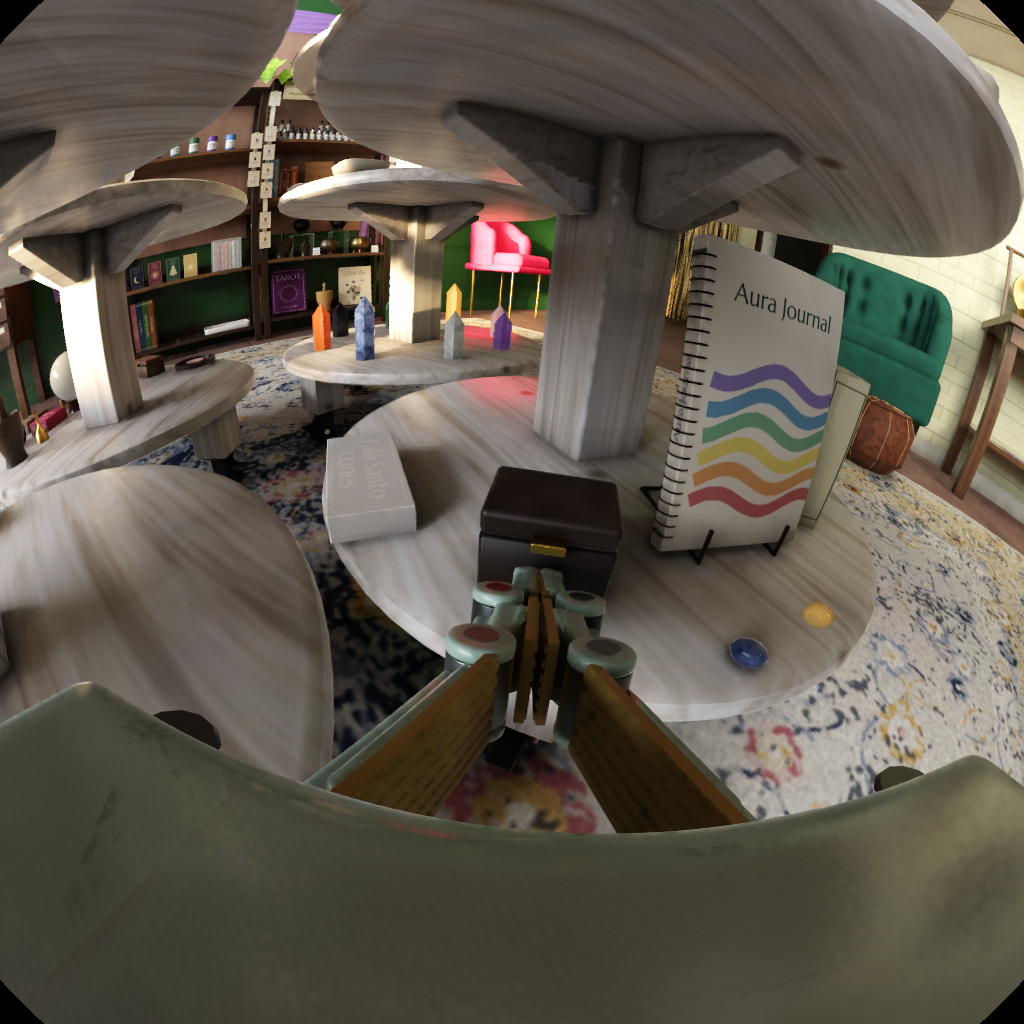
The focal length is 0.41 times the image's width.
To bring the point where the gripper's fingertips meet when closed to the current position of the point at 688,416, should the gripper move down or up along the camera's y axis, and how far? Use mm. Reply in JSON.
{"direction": "up", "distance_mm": 105}

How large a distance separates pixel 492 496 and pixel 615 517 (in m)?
0.066

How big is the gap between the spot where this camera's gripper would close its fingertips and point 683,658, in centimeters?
9.0

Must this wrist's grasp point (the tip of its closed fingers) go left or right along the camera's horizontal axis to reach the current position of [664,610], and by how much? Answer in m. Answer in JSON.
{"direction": "right", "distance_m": 0.081}

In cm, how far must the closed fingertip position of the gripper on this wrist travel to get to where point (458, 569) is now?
7.5

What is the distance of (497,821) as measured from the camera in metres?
0.262

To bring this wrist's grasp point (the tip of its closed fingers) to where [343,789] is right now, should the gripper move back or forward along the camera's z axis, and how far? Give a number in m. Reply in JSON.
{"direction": "back", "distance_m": 0.143}

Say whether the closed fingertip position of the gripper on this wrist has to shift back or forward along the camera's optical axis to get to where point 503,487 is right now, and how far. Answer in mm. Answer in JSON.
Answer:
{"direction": "forward", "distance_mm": 38}

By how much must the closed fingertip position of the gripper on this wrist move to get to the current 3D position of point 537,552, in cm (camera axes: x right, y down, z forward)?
(0.2, -2.7, 1.5)

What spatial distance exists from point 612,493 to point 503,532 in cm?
6.9

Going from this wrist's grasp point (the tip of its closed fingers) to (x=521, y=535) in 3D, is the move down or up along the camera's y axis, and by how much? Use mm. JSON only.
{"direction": "up", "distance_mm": 35}

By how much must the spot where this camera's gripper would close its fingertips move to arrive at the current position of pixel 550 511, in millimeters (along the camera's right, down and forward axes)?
(9, -47, 21)

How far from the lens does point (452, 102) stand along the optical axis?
19.3cm

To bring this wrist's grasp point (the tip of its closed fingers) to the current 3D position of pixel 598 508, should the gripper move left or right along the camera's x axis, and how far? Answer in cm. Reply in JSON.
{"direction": "right", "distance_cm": 3.6}

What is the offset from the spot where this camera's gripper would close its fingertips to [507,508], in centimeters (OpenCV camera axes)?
(-1.3, -4.9, 2.0)

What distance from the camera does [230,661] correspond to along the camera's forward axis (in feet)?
0.566

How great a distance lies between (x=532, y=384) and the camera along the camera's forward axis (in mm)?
612

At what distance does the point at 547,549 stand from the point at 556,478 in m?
0.056

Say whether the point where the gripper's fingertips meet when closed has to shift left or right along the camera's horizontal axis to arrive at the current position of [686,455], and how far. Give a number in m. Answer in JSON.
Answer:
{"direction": "right", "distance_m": 0.099}

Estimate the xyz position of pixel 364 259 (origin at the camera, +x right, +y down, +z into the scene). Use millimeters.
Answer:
(-946, -1619, 2229)
